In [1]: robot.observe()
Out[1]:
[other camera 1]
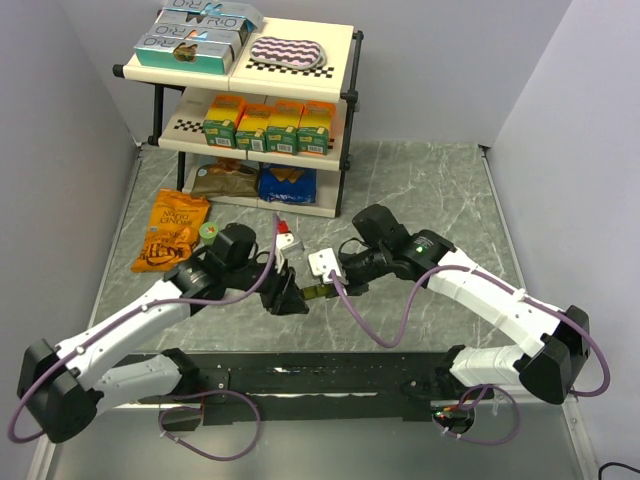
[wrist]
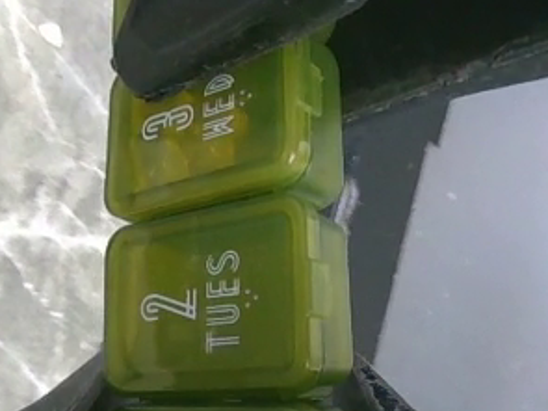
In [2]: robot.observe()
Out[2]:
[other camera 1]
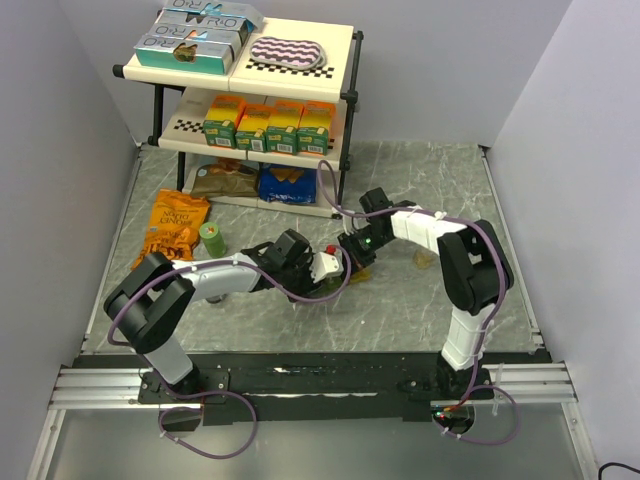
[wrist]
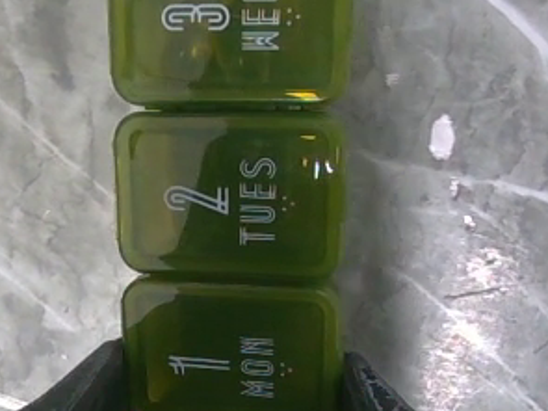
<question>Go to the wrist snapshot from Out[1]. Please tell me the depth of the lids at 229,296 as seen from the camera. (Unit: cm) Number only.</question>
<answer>10.7</answer>
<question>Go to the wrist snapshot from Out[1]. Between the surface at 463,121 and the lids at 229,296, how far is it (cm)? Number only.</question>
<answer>39.6</answer>
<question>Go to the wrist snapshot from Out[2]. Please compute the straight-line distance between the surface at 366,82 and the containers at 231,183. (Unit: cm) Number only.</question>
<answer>4.0</answer>
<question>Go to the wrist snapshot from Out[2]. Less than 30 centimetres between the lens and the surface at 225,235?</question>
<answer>Yes.</answer>
